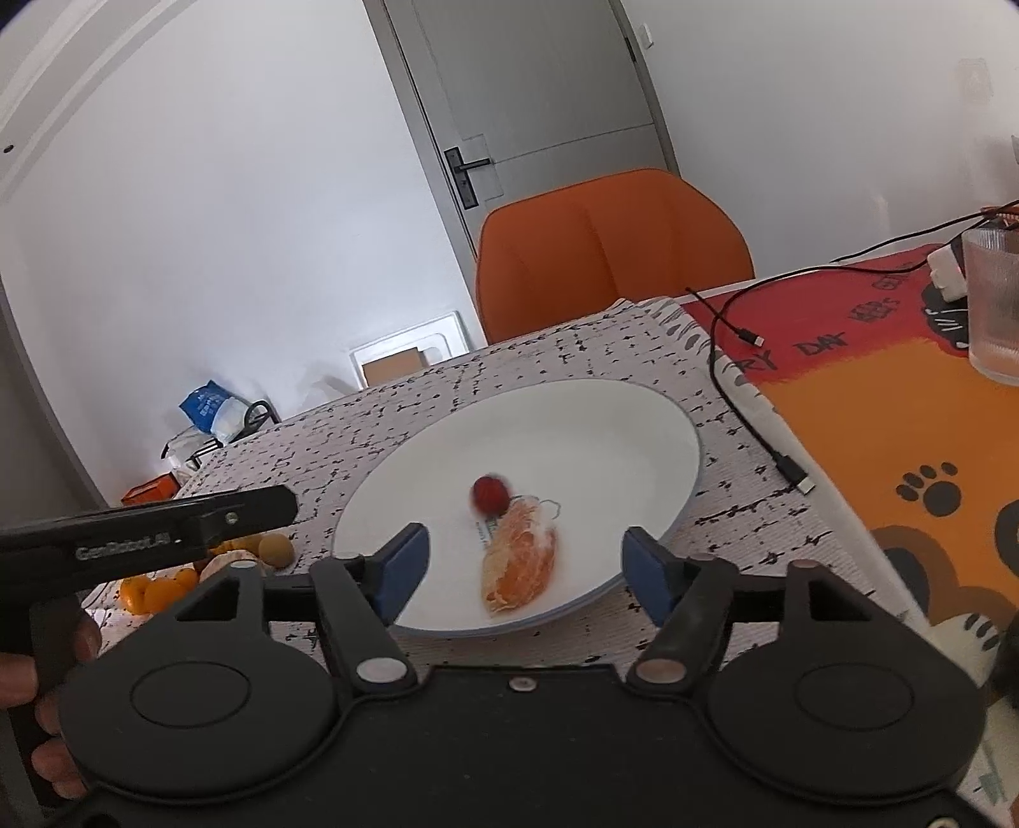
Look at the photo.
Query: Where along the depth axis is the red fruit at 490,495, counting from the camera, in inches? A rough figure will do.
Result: approx. 11 inches
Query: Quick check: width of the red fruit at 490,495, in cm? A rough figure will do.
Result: approx. 2 centimetres
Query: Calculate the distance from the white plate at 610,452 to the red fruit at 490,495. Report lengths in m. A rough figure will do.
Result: approx. 0.08 metres
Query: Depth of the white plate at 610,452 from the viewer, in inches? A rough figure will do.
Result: approx. 11 inches
